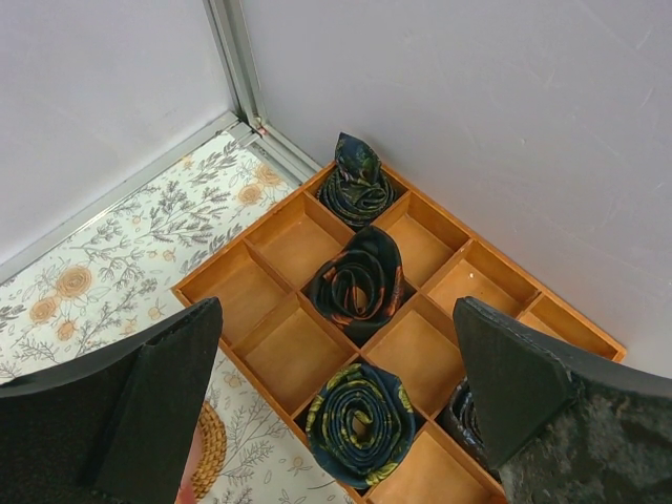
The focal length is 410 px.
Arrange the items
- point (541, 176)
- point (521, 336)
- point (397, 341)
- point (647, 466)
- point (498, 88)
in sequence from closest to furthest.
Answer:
1. point (647, 466)
2. point (521, 336)
3. point (498, 88)
4. point (541, 176)
5. point (397, 341)

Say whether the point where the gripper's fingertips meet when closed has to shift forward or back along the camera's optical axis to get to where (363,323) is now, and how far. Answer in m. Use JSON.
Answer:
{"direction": "forward", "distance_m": 0.211}

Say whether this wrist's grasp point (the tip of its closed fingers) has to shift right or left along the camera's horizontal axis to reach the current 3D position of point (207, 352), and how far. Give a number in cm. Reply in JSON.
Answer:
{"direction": "left", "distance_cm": 4.2}

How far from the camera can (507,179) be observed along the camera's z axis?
0.341 meters

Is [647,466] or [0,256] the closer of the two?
[647,466]

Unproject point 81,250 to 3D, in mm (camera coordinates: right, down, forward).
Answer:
(-301, -7, 475)

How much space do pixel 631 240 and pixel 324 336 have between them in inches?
10.87

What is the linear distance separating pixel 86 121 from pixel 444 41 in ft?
1.234

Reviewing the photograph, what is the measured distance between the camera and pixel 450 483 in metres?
0.363

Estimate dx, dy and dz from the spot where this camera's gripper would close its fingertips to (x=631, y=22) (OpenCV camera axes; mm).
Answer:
(150, -139, 60)

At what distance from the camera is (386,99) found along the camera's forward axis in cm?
38.1

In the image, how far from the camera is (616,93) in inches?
9.31

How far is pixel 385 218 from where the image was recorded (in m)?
0.446

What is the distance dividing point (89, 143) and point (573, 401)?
523 mm

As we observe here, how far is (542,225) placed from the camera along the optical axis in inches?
13.70

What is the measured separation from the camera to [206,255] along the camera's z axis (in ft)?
1.542

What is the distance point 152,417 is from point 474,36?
11.52 inches

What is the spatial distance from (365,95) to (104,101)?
0.924 feet

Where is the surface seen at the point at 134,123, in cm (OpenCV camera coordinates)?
(-24.2, -15.7, 48.1)

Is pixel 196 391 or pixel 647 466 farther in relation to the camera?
pixel 196 391

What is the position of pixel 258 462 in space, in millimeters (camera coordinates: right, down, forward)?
(-74, 189, 375)

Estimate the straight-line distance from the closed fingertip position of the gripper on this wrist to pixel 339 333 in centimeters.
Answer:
23.9

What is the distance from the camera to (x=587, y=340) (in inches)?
15.23

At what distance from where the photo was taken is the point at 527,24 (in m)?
0.246

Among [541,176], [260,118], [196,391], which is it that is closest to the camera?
[196,391]

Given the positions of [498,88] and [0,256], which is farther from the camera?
[0,256]

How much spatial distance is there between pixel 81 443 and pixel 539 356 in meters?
0.091
